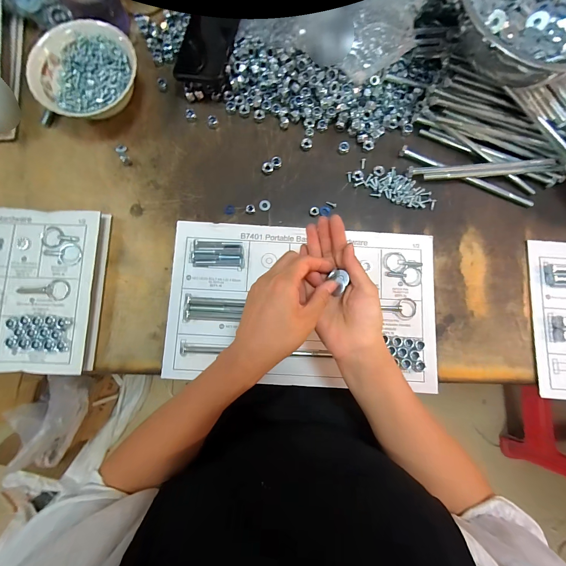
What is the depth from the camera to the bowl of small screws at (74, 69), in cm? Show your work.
Opposite edges: (26, 69), (137, 69)
True size parallel to the image plane: about 16.5 cm
Apparent size = 137 - 26 = 111 px
Focal length: about 270 px
Distance = focal length * true size / apparent size = 270 * 16.5 / 111 = 40.1 cm
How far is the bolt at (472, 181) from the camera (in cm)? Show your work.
Opposite edges: (401, 149), (531, 206)
True size parallel to the image plane: about 21.7 cm
Apparent size = sqrt((531 - 401)^2 + (206 - 149)^2) = 142 px
Distance = focal length * true size / apparent size = 270 * 21.7 / 142 = 41.3 cm
